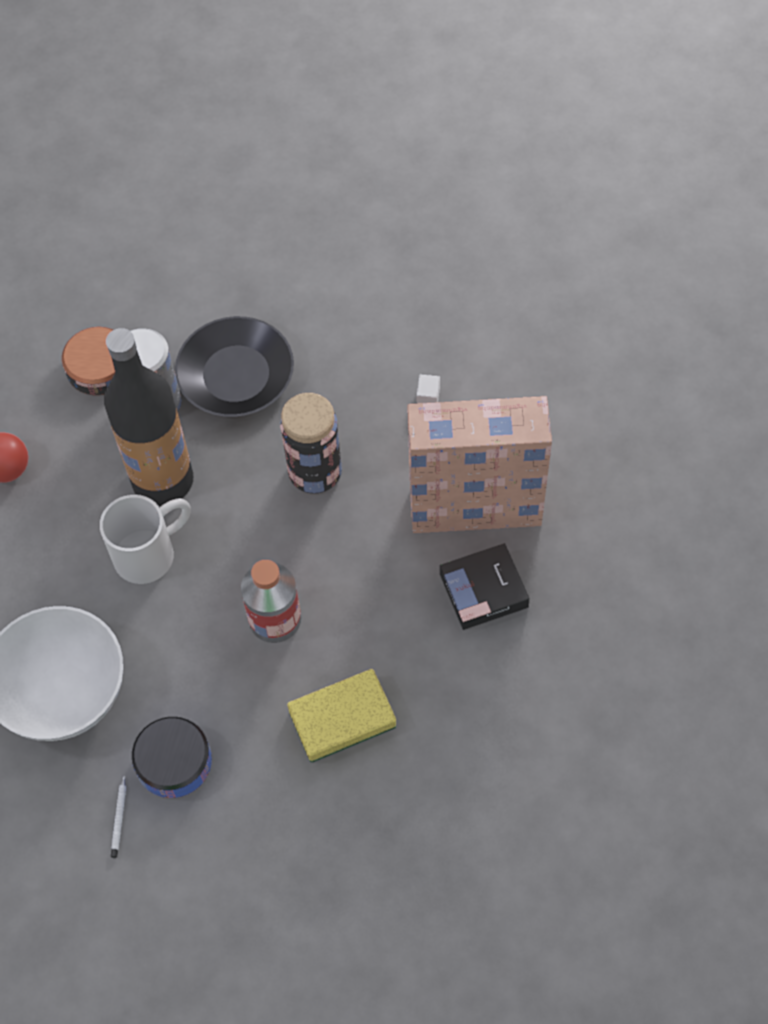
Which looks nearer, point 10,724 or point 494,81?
point 10,724

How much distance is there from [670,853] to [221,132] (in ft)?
3.74

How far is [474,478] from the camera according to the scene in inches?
71.99

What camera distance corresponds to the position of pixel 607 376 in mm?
2035

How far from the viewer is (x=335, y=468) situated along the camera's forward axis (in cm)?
193.8

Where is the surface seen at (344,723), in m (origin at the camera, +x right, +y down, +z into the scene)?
(-0.044, 0.233, 1.805)

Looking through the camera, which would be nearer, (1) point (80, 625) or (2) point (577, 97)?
(1) point (80, 625)

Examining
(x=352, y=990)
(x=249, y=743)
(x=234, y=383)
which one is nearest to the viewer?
(x=352, y=990)

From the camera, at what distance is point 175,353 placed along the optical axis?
2069 mm

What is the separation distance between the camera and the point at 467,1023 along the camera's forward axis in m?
1.68

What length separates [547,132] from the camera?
2220 mm

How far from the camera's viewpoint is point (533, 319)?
81.82 inches

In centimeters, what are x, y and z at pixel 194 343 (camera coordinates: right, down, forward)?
(-23.8, -21.2, 205.5)

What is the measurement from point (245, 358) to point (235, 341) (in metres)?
0.03

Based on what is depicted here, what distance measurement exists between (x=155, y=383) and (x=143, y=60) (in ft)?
2.35

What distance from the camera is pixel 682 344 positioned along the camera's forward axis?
80.88 inches

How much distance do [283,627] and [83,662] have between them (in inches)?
9.23
